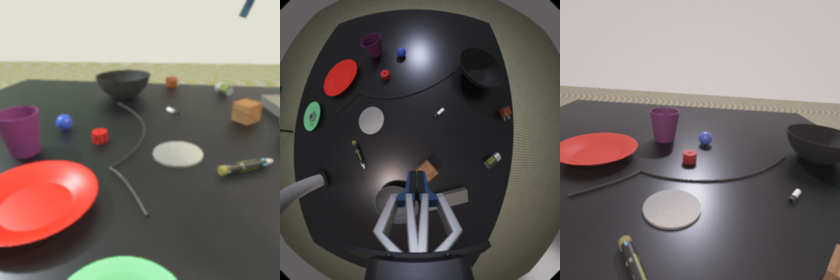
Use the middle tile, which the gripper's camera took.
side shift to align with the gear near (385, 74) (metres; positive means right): -0.11
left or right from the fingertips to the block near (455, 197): right
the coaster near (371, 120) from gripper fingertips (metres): 0.33
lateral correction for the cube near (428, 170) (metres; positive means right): 0.03
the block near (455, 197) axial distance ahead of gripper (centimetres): 15
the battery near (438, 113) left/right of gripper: right
